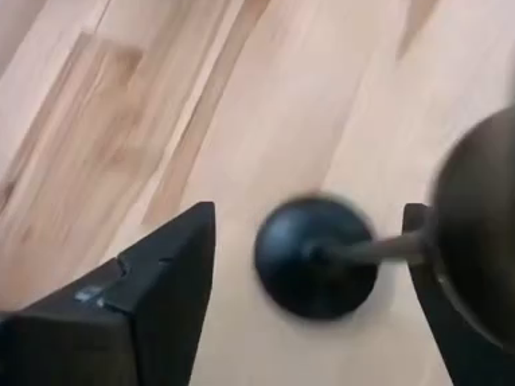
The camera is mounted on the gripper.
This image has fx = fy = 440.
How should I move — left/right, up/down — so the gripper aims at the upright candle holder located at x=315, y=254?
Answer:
1.6 centimetres right; 8.5 centimetres down.
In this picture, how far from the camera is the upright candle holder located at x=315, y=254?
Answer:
24.7 centimetres.
